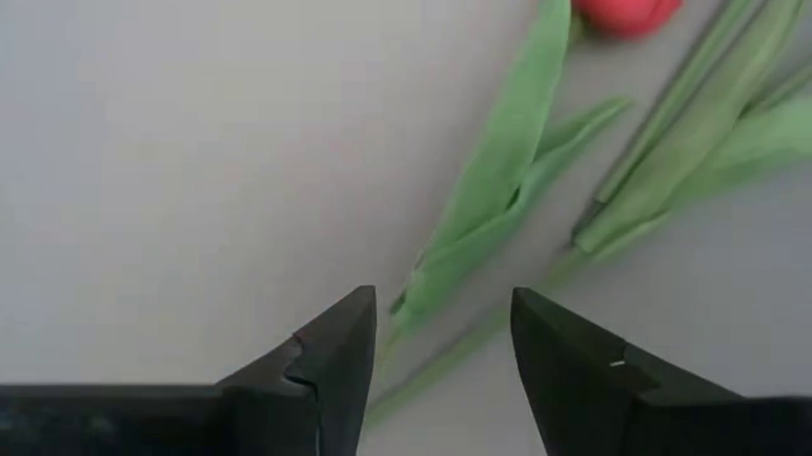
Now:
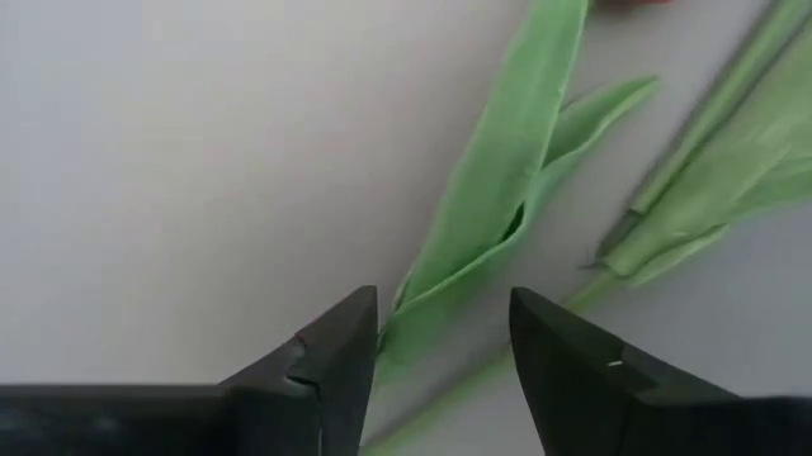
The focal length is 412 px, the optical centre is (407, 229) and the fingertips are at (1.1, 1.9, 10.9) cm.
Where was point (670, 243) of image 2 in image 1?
[625, 225]
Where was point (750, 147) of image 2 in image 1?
[682, 149]
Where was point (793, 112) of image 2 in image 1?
[714, 120]
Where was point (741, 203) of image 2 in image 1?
[678, 193]
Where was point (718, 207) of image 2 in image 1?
[660, 196]
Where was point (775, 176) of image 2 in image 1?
[700, 171]
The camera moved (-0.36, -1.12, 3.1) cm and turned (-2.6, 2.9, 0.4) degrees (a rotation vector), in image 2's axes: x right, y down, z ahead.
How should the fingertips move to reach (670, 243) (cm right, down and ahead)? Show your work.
Same point in image 1: (625, 225)
Lens distortion: small
Corrected for the turn = (625, 225) rotated by (2.6, -2.9, -0.4) degrees = (599, 205)
Disparity in x = 599 - 670 = -71 px
Pixels from centre = 599 - 407 = 192 px
Depth = (focal length × move right - pixels from centre × move ahead) / disparity = (412 × (-0.36) - 192 × 3.1) / (-71) = (-148.32 - 595.2) / (-71) = -743.52 / (-71) = 10.5 cm
Right of the camera = (x - centre x) × depth / focal length = (670 - 407) × 10.5 / 412 = 6.7 cm
Down from the camera = (y - centre y) × depth / focal length = (243 - 229) × 10.5 / 412 = 0.4 cm
From the fingertips = (right, down, depth) - fingertips = (6.7, 0.4, 10.5) - (1.1, 1.9, 10.9) = (5.6, -1.5, -0.4) cm
Would the fingertips close on that exact spot? no
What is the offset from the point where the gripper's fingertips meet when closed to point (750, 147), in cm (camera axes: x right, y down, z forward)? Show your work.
Same point in image 1: (682, 149)
Lens distortion: small
Corrected for the turn = (682, 149) rotated by (2.6, -2.9, -0.4) degrees = (655, 130)
Disparity in x = 655 - 750 = -95 px
Pixels from centre = 655 - 407 = 248 px
Depth = (focal length × move right - pixels from centre × move ahead) / disparity = (412 × (-0.36) - 248 × 3.1) / (-95) = (-148.32 - 768.8) / (-95) = -917.12 / (-95) = 9.7 cm
Right of the camera ≈ 8.2 cm
Down from the camera ≈ -2.0 cm
From the fingertips = (right, down, depth) - fingertips = (8.2, -2.0, 9.7) - (1.1, 1.9, 10.9) = (7.1, -3.9, -1.2) cm
Would the fingertips close on that exact spot? no
